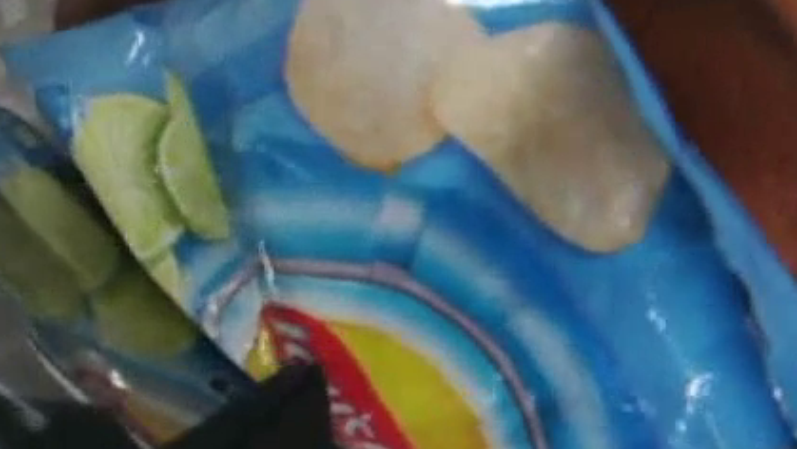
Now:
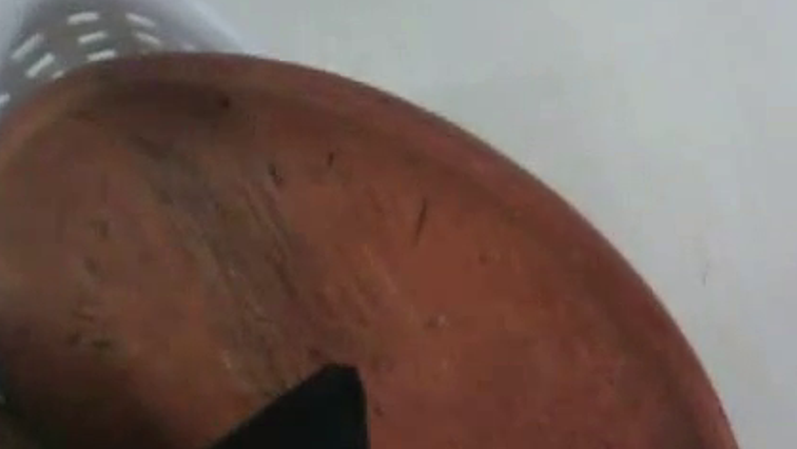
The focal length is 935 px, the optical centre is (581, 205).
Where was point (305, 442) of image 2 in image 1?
on the gripper
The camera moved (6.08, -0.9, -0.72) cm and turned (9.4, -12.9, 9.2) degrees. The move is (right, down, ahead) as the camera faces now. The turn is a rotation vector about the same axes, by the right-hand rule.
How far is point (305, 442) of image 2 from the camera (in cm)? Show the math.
Match in image 1: it moves with the camera, so can't triangulate
Depth ≈ 9.4 cm
